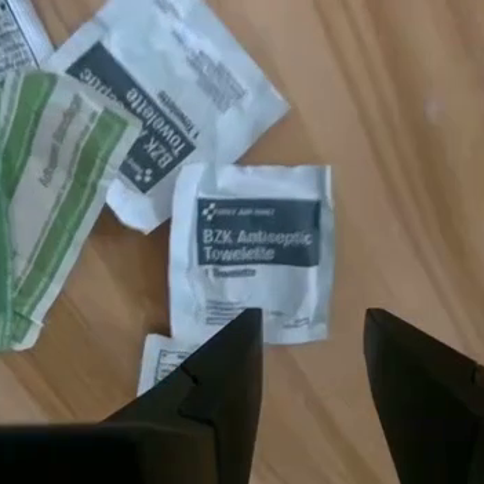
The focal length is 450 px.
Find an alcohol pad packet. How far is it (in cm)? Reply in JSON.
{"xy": [251, 221], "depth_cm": 13.2}
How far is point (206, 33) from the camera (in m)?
0.117
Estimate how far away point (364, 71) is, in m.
0.124
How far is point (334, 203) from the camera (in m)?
0.134
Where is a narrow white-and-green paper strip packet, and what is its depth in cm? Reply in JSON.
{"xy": [43, 133], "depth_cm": 11.9}
